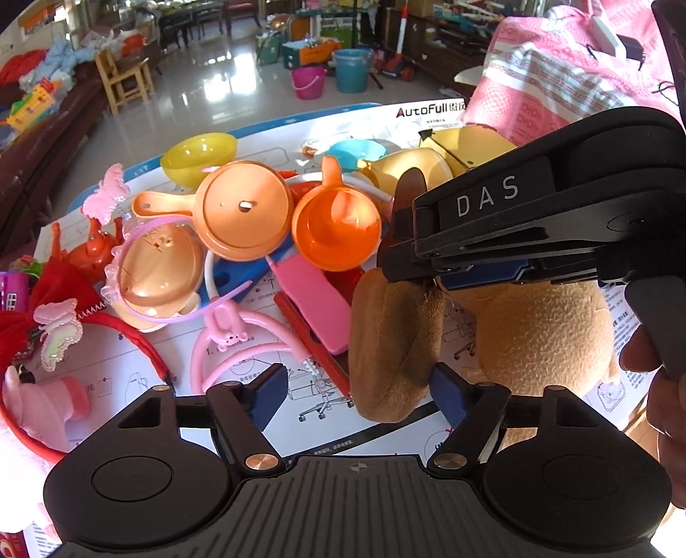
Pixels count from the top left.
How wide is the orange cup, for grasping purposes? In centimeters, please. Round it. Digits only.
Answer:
7
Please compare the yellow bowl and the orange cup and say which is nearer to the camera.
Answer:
orange cup
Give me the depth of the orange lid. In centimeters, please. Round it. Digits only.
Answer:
25
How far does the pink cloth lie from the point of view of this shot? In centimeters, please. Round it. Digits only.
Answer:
26
